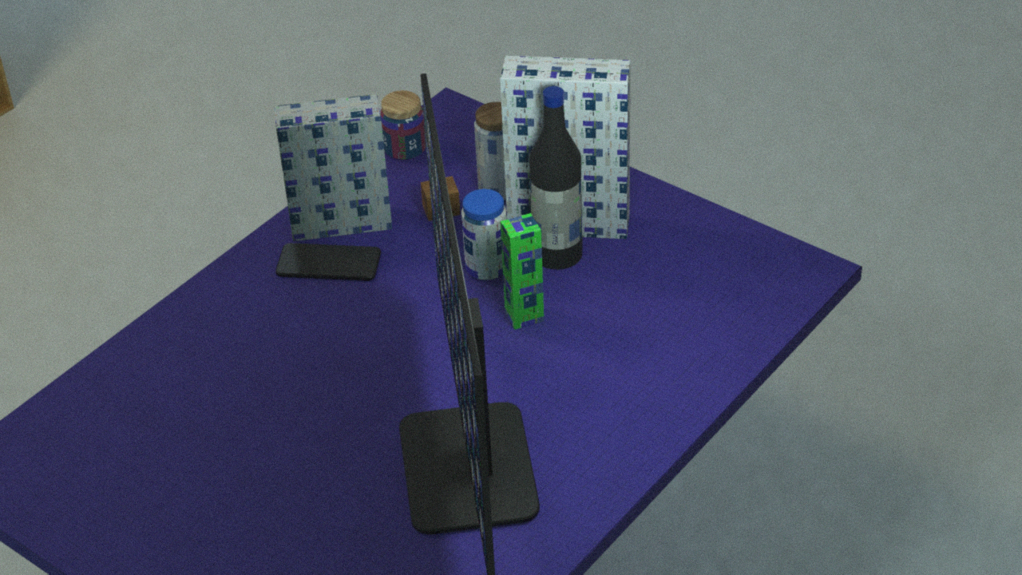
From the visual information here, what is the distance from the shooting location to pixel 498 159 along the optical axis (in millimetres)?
2835

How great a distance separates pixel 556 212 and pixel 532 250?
0.425 ft

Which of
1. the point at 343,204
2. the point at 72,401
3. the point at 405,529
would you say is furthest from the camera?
the point at 343,204

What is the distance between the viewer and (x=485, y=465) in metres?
2.047

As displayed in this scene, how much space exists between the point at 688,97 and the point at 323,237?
153.4 centimetres

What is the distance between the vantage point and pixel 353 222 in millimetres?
2833

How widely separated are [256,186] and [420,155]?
106.3 centimetres

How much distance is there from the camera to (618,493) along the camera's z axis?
2423 millimetres

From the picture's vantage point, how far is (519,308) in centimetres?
264.6

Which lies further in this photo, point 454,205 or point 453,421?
point 454,205

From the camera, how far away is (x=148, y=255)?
3.816 m

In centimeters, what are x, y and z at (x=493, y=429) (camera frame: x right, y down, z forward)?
(-2.4, 19.4, 250.6)

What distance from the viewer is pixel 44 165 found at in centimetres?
406.2

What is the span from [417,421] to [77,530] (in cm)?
47.6

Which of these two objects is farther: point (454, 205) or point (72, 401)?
point (454, 205)

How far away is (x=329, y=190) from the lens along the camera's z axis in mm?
2785

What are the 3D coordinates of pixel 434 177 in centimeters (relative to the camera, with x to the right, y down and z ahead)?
(-9.7, -13.9, 231.7)

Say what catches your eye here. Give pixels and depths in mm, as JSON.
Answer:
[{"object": "bottle", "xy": [556, 186], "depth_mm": 2661}, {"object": "box", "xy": [522, 271], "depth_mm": 2602}]
